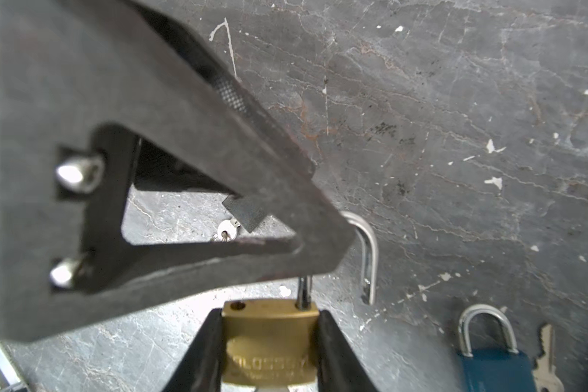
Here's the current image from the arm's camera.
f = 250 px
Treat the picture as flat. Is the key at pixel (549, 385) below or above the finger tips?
below

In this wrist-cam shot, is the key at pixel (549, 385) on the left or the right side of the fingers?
right

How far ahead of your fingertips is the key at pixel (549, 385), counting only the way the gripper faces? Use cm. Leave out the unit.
2.0

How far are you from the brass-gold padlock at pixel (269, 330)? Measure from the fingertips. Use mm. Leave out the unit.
10

